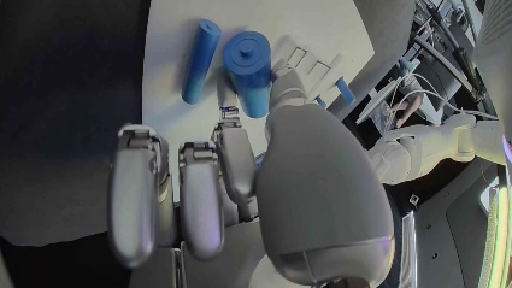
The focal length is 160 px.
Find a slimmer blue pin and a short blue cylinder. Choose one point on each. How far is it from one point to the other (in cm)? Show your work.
Slimmer blue pin: pixel (200, 59), depth ≈ 9.0 cm
Short blue cylinder: pixel (251, 68), depth ≈ 10.4 cm
Offset in the image plane ≈ 3.0 cm
Depth offset = 10.4 − 9.0 = 1.4 cm
Distance = √(offset in the image plane² + depth offset²) = √(3.0² + 1.4²) = 3.3 cm
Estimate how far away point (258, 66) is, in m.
0.10
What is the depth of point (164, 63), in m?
0.09
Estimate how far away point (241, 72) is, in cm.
10.4
